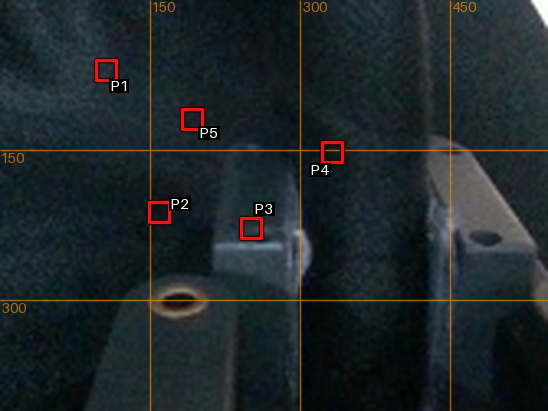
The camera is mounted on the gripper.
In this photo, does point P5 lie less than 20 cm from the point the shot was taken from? yes
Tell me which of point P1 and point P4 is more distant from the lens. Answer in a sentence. That would be point P1.
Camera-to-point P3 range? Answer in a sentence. The camera is 8.2 cm from point P3.
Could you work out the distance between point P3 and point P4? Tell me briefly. About 1.6 cm, straight-line.
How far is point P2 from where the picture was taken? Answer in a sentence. That's 12.3 cm.
